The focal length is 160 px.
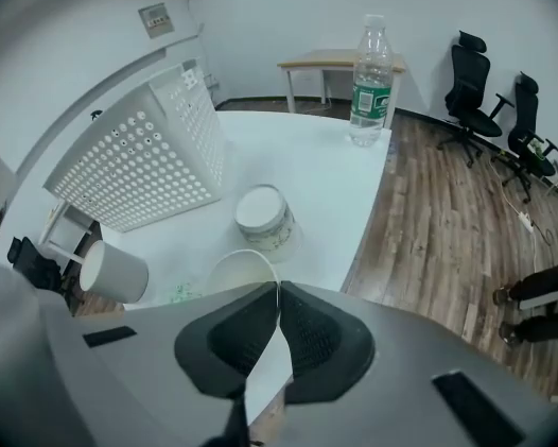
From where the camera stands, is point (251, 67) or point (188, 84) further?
point (251, 67)

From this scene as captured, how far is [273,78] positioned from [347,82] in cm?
114.7

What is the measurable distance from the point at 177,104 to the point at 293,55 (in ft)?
8.177

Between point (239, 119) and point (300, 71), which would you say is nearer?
point (239, 119)

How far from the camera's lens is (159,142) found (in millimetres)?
155

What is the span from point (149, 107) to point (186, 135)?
2.33 inches

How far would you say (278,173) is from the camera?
0.287 m

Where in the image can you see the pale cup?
(240, 272)

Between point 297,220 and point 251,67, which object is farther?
point 251,67

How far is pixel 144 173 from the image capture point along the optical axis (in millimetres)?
187

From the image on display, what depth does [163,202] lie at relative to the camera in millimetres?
248

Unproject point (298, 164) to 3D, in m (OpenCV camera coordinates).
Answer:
(0.037, -0.112, 0.288)

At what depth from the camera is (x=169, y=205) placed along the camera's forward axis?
0.258 m

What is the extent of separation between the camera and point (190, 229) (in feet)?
0.876

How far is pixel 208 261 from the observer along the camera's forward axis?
0.762ft

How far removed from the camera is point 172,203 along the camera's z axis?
0.256 m

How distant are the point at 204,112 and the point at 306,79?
2.335 m

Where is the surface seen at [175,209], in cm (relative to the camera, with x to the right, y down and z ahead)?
(-19.6, -2.3, 27.3)
